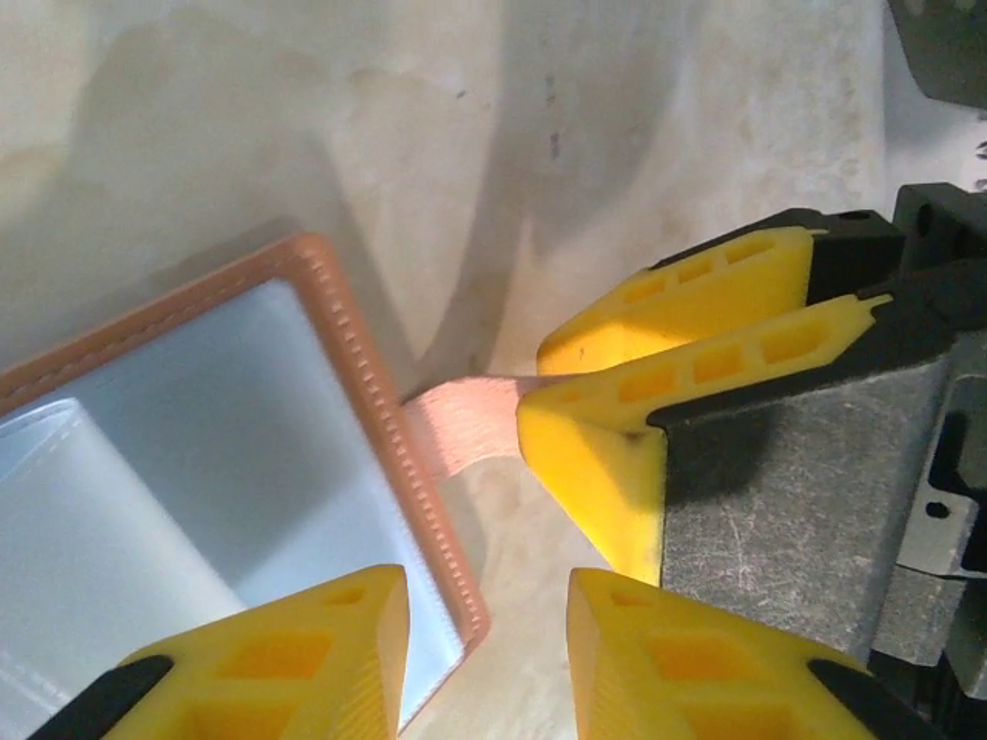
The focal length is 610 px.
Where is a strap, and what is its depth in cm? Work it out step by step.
Pixel: (463, 420)
Opposite edges: (479, 376), (503, 456)
Size in pixels = √((503 - 479)² + (456 - 376)²) = 84 px
Real size ≈ 2.0 cm
Distance = focal length · real size / size in pixels = 610 · 2.0 / 84 = 14.5 cm
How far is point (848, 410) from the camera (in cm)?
7.9
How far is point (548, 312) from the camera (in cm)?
16.2
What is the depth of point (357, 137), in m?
0.116
